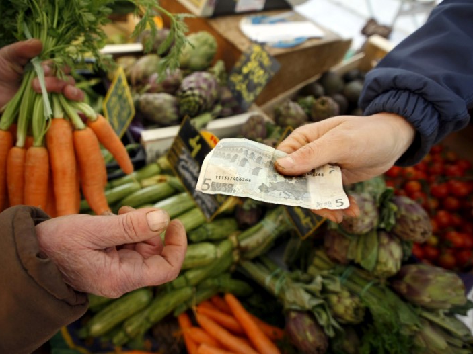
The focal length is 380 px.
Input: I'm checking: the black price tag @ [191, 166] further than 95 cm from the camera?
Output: nope
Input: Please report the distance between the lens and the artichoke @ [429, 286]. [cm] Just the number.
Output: 47.6
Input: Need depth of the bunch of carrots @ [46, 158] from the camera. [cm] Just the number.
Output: 45.2
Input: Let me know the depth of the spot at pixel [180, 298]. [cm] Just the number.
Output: 52.5
